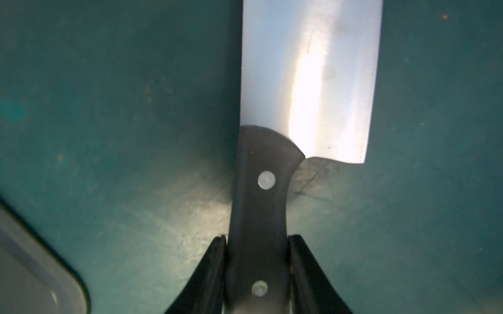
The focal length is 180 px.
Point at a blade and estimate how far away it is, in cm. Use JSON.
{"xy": [311, 41], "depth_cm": 8.4}
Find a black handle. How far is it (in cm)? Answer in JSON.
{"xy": [257, 259], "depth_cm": 6.9}
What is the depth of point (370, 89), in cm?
9.4
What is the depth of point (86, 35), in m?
0.092
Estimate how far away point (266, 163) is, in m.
0.075
